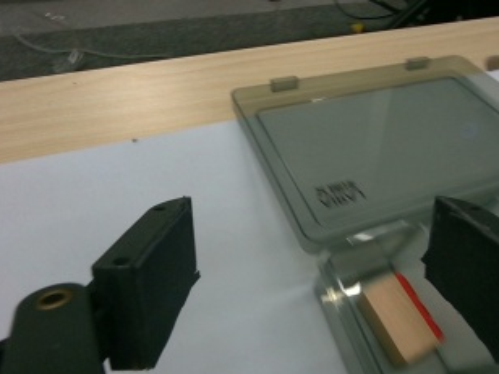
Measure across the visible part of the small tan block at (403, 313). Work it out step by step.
Real size ≈ 2.6 cm
Endpoints: (374, 331), (421, 302)
Size in the image = √((421 − 374)² + (331 − 302)²) = 55 px
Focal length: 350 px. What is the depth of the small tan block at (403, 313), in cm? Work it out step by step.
Distance = focal length × real size ÷ size in the image = 350 × 2.6 ÷ 55 = 16.5 cm
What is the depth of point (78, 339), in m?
0.06
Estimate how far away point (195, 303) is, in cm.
17.1
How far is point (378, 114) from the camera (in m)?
0.26
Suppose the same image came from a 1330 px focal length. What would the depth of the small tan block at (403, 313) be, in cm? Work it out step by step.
Distance = focal length × real size ÷ size in the image = 1330 × 2.6 ÷ 55 = 62.9 cm
